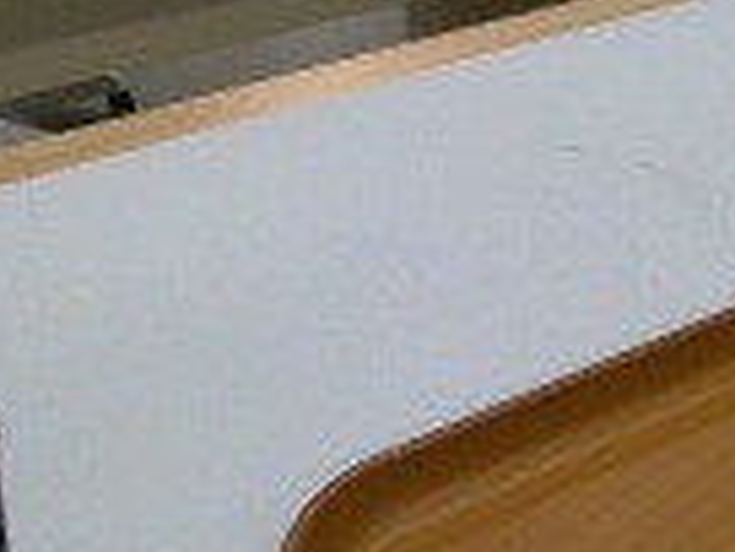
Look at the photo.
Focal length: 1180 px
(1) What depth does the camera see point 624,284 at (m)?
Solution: 0.295
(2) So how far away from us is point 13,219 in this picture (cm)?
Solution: 36.9
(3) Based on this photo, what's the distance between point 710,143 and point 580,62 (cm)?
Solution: 9.2
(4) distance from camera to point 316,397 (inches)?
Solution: 10.5
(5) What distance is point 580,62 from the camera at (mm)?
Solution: 447
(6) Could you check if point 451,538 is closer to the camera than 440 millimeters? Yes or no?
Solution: yes
